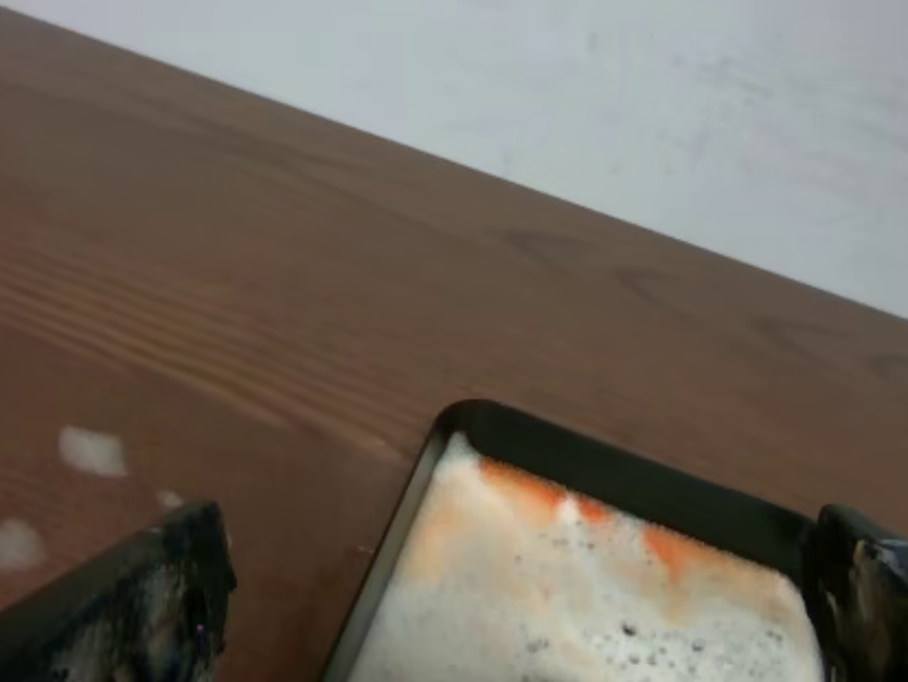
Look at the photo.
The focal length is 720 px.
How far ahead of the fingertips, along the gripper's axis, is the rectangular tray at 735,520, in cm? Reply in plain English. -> Close to 16 cm.
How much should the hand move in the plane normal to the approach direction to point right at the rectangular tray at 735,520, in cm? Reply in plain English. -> The gripper should go 10 cm to the right and 16 cm down.
